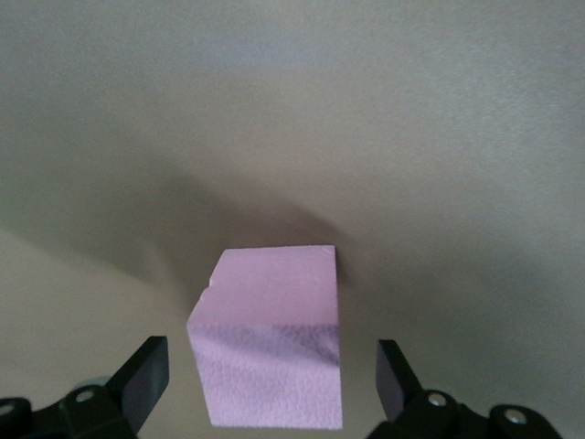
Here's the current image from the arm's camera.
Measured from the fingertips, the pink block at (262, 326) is 4 cm away.
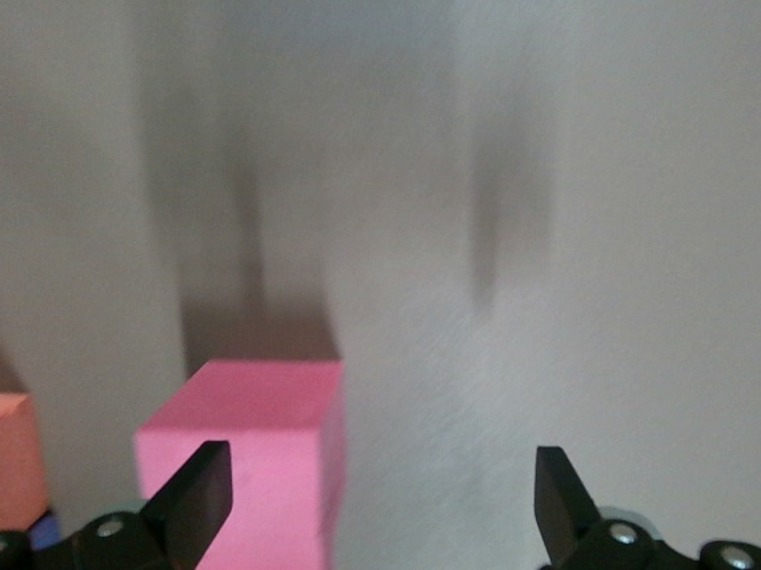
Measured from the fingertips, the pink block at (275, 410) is 4 cm away.
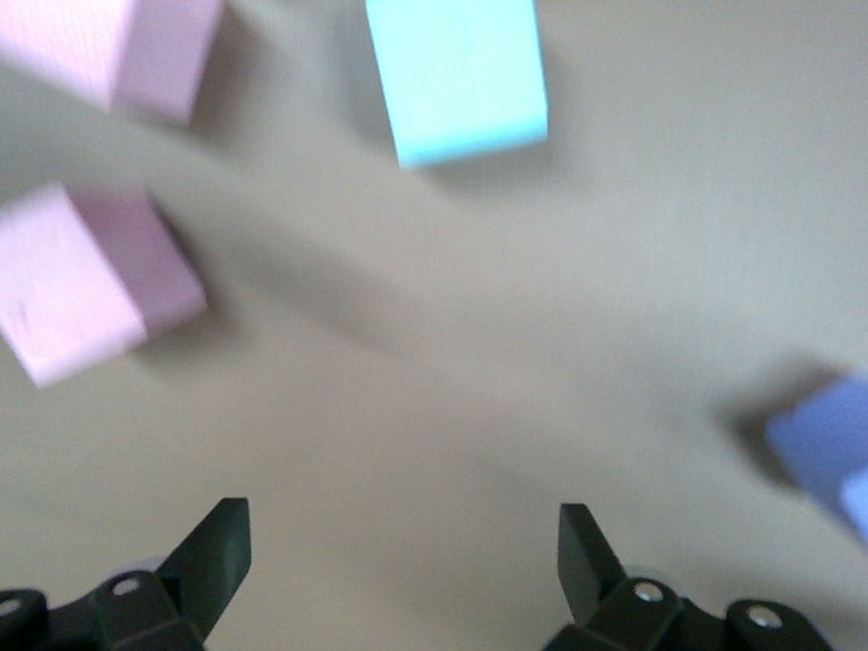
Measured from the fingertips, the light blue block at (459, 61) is 16 cm away.
